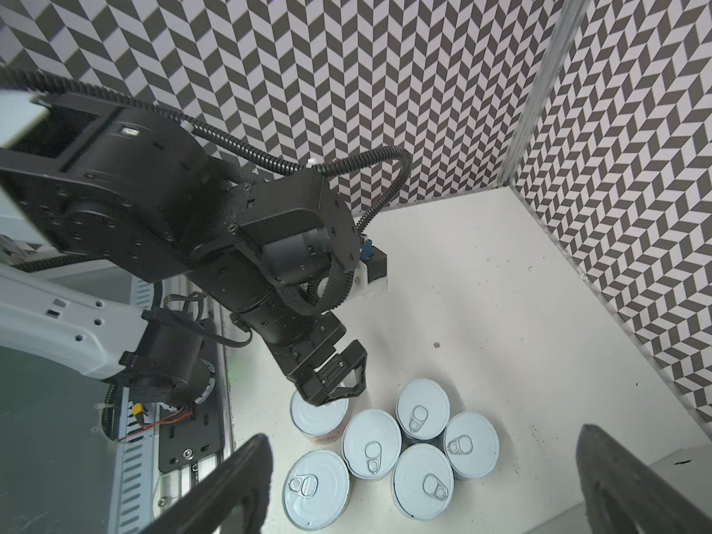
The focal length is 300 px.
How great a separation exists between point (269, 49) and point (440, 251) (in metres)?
0.430

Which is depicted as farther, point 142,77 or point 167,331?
point 142,77

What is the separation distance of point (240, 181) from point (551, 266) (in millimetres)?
617

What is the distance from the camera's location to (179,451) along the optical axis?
16.83 inches

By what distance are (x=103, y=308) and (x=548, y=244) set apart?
0.755 metres

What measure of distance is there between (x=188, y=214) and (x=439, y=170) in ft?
2.078

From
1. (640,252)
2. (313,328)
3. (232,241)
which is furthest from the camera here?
(640,252)

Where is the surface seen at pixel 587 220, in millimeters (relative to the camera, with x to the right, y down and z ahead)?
(508, -100, 576)

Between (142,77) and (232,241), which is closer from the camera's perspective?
(232,241)

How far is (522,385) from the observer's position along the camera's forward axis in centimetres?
44.4

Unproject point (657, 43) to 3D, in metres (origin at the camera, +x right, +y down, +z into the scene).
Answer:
(0.478, -0.340, 0.406)

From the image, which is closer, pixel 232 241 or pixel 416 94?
pixel 232 241

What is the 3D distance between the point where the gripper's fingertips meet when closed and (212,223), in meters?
0.187

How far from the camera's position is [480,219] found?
26.74 inches

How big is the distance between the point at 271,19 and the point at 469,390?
0.586 m

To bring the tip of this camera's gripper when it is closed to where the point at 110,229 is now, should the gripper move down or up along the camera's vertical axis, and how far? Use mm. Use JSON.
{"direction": "up", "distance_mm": 73}

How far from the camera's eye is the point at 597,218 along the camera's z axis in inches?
21.71

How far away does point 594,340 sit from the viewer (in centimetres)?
47.8

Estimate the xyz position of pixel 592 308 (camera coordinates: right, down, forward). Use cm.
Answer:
(47.4, 7.7, 51.8)

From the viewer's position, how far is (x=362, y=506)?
1.235ft

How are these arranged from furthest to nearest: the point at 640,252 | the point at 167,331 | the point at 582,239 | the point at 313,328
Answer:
the point at 582,239 → the point at 640,252 → the point at 167,331 → the point at 313,328

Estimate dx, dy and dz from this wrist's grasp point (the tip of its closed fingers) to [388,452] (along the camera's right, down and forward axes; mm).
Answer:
(23, 161, 268)

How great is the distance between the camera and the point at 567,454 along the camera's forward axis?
0.379 metres

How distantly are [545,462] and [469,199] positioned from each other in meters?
0.551

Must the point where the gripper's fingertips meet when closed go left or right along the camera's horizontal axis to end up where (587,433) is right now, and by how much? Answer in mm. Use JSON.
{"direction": "right", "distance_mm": 47}

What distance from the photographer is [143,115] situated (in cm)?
21.8

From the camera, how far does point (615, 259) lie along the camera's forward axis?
0.526 metres
